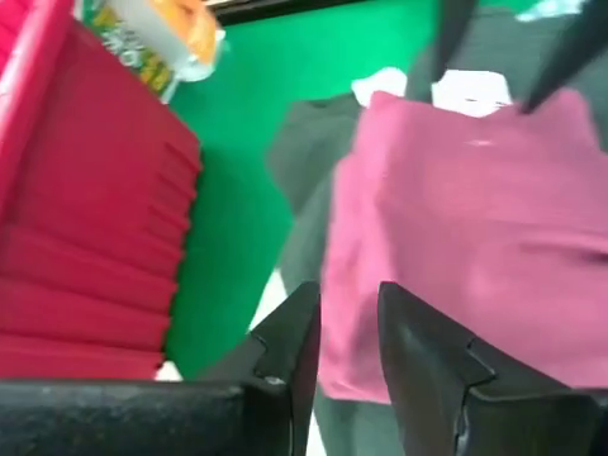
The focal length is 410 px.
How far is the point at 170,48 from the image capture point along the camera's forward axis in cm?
45.2

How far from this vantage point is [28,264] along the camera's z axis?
0.249 meters

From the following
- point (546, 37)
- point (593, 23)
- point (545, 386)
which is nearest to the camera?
point (545, 386)

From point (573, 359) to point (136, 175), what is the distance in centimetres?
32.0

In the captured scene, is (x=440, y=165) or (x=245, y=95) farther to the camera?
(x=245, y=95)

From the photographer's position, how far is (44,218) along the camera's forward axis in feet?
0.853

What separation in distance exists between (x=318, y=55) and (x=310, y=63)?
0.012 meters

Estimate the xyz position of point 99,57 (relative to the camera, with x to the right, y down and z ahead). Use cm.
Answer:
(-15.2, -12.6, 30.1)

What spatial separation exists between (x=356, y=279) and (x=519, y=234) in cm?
5.8

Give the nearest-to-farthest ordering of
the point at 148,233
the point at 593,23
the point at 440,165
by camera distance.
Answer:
the point at 593,23
the point at 440,165
the point at 148,233

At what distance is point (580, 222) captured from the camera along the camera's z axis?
13.7 cm

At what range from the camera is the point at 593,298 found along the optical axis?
125 mm

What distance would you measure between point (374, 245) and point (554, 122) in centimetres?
9.4

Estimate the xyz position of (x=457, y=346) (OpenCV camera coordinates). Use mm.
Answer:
(26, 20, 70)

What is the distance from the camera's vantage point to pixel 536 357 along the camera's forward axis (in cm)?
12.2

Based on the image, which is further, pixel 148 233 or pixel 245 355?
pixel 148 233

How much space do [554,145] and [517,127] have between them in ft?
0.051

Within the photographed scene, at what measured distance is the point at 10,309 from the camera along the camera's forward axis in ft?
0.783

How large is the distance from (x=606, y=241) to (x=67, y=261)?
297mm

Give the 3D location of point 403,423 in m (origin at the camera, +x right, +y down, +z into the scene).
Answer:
(0.021, 0.041, 0.084)

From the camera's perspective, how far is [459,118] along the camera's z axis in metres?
0.173

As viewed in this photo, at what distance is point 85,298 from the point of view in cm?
29.0

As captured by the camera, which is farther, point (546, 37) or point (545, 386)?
point (546, 37)
